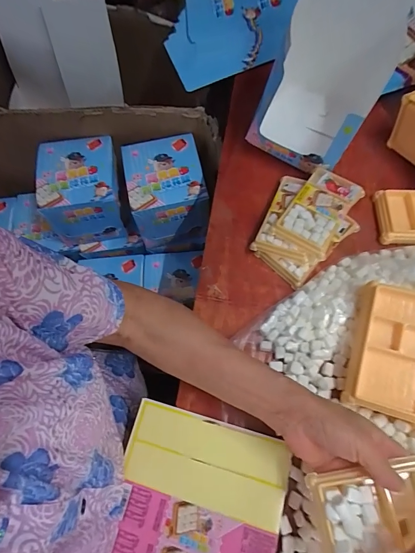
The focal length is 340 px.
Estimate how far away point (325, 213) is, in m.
0.45
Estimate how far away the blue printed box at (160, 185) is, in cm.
70.6
